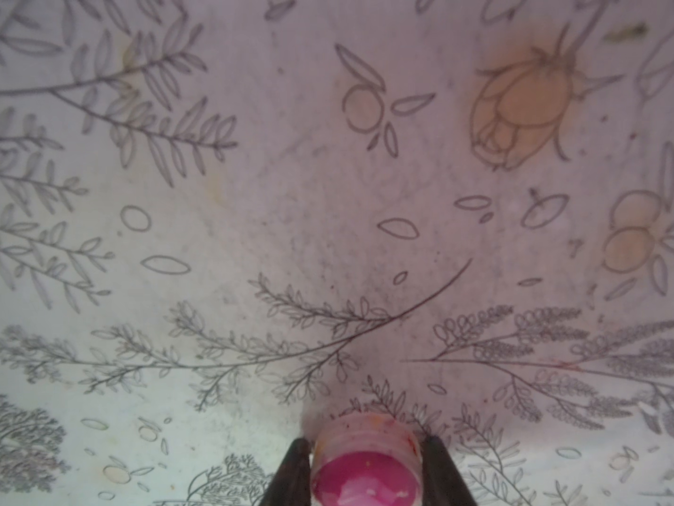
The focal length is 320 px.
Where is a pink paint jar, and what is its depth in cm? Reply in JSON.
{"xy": [365, 471], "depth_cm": 7.8}
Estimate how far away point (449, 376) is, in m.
0.086
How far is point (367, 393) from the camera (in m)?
0.088
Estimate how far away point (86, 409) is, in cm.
9.0
